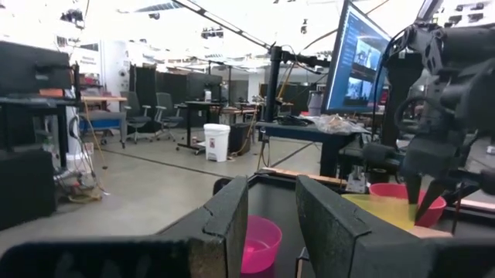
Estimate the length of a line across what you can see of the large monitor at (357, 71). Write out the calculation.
True size ≈ 39.5 cm
Opposite edges: (349, 112), (368, 18)
Size in pixels = sqrt((368 - 349)^2 + (112 - 18)^2) = 96 px
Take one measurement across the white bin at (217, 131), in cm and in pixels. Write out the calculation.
True size ≈ 37.4 cm
Opposite edges: (205, 141), (227, 144)
Size in pixels = sqrt((227 - 205)^2 + (144 - 141)^2) = 22 px
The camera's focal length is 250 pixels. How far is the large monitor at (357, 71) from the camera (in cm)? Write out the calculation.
Depth = focal length * true size / size in pixels = 250 * 39.5 / 96 = 102.9 cm
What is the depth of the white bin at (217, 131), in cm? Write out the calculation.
Depth = focal length * true size / size in pixels = 250 * 37.4 / 22 = 425.0 cm
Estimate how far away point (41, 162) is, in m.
2.12
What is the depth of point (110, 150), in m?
4.42
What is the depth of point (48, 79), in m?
2.12
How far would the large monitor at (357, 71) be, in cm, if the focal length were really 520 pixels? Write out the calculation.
Depth = focal length * true size / size in pixels = 520 * 39.5 / 96 = 214.0 cm
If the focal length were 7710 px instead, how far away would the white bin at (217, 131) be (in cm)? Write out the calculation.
Depth = focal length * true size / size in pixels = 7710 * 37.4 / 22 = 13107.0 cm
